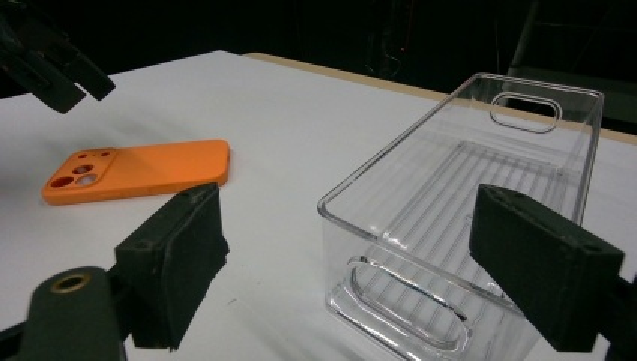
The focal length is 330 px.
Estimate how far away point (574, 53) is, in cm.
144.3
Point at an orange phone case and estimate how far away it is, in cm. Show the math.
Location: (107, 173)
Edges: (50, 179), (229, 160)
Apparent size = √((229 - 50)² + (179 - 160)²) = 180 px
Actual size ≈ 15.0 cm
Depth = focal length · actual size / apparent size = 330 · 15.0 / 180 = 27.5 cm
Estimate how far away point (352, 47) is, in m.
1.648
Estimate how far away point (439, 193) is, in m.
0.275
